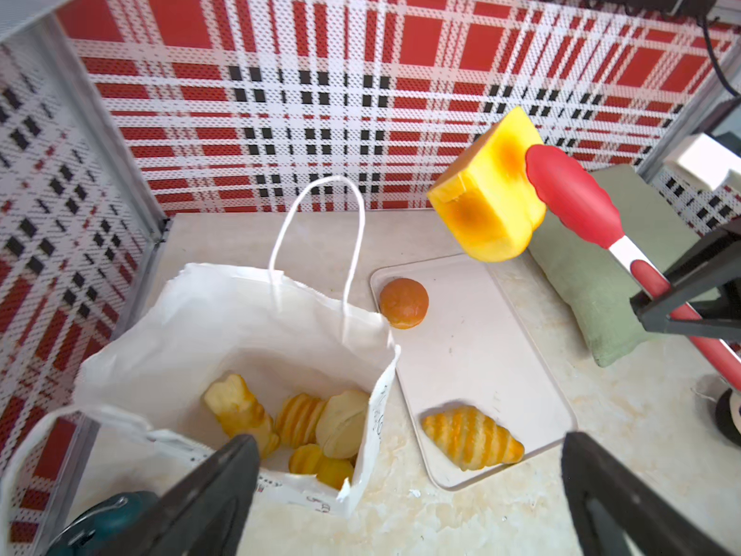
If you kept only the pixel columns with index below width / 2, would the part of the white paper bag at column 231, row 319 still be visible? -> yes
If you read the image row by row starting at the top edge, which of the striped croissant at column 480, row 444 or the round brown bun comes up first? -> the round brown bun
